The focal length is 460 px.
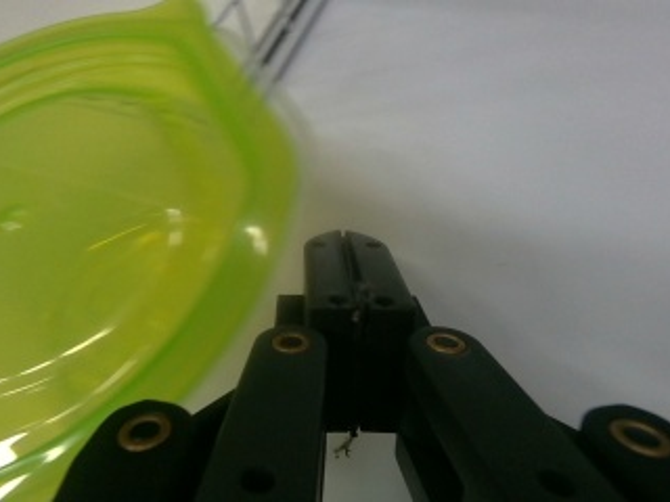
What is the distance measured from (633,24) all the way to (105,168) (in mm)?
182

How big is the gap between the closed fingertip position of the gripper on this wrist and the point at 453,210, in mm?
46

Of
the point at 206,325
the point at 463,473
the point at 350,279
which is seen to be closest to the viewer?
the point at 463,473

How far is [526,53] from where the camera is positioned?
15.9cm

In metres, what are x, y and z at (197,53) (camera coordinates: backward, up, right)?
(-0.164, 0.073, -0.051)

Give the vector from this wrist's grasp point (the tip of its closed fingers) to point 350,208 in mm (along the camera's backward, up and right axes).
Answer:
(-28, 20, 5)

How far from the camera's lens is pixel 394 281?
8.5 centimetres

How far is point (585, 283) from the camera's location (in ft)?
0.397

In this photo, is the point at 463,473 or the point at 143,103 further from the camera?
the point at 143,103

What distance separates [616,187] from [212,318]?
0.115 m

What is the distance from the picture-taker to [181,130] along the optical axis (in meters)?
0.152

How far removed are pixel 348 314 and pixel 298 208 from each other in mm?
59

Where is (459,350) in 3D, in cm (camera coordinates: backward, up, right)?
(-7.2, -1.5, 1.9)

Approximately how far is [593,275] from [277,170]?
0.294ft

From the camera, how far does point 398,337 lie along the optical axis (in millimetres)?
78

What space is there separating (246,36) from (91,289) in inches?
4.18

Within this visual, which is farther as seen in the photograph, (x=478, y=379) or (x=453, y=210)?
(x=453, y=210)

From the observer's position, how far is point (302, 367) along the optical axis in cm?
6.6

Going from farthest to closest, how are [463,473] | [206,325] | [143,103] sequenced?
[143,103] → [206,325] → [463,473]

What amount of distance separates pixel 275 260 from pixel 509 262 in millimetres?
63

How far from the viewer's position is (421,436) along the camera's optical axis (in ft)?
0.235

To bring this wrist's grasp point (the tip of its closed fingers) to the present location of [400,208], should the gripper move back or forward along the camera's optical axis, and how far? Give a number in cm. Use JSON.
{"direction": "forward", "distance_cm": 2.6}

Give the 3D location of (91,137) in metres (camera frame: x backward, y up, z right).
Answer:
(-0.158, 0.042, -0.089)

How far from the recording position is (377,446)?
9.3 centimetres

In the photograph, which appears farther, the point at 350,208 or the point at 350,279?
the point at 350,208

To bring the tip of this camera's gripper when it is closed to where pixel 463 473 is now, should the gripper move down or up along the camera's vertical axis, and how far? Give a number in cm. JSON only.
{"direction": "down", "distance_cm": 2.0}

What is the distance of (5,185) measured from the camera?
0.154 metres
